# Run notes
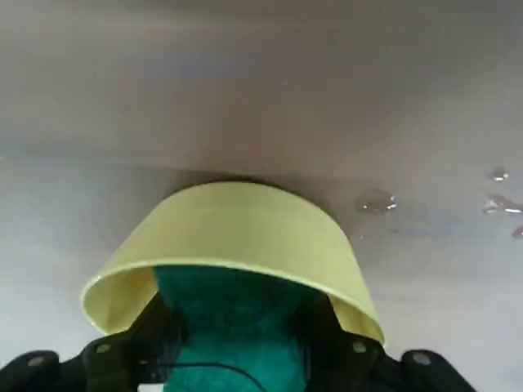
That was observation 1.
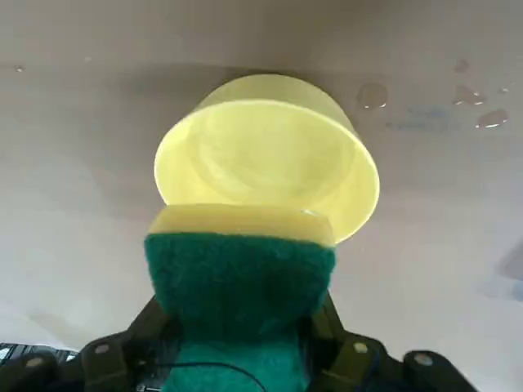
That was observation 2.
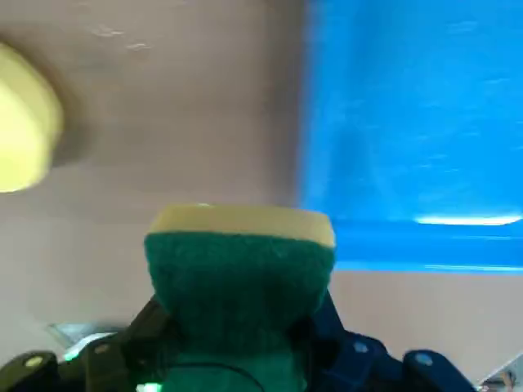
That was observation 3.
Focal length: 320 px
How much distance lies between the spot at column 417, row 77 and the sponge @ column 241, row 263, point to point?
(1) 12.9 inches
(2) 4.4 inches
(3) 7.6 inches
3
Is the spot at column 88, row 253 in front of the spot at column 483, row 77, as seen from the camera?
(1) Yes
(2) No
2
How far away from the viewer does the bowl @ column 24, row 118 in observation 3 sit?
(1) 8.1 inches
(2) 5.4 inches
1
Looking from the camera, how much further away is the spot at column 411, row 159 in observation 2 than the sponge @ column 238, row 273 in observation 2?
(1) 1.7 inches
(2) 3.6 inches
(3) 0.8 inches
2
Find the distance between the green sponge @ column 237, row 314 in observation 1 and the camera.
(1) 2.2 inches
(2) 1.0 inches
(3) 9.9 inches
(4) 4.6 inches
4
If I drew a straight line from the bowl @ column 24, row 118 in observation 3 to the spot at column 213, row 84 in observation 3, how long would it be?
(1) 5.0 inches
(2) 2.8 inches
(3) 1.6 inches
1
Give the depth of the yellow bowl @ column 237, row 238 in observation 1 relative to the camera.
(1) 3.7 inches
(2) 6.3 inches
1
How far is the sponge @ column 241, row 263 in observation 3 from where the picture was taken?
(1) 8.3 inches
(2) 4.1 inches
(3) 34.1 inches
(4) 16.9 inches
2
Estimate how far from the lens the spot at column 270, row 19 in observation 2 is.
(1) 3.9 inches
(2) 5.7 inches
2
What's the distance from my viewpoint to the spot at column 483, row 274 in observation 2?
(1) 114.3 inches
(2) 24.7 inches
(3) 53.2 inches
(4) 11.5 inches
4
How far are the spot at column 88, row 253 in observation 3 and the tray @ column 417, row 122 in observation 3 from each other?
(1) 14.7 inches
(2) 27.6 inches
1
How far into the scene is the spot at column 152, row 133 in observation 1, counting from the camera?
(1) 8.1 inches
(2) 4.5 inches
2
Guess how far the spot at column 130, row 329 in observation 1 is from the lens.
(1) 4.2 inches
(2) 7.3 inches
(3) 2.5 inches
1
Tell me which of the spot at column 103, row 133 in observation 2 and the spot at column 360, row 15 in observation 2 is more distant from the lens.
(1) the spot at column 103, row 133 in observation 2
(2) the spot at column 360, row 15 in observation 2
1
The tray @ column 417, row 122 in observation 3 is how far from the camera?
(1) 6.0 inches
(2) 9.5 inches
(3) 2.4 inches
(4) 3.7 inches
2
